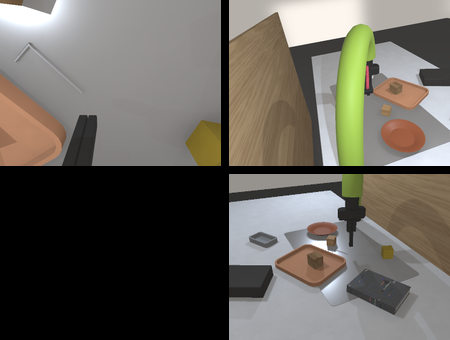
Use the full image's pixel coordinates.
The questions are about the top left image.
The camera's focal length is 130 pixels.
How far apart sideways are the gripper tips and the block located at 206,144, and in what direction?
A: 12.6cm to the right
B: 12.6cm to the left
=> A
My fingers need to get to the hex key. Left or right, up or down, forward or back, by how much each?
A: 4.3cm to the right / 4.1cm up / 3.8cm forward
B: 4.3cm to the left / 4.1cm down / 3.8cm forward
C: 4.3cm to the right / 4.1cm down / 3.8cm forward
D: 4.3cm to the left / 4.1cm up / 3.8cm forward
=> D
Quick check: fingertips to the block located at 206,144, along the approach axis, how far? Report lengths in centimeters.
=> 2.0cm.
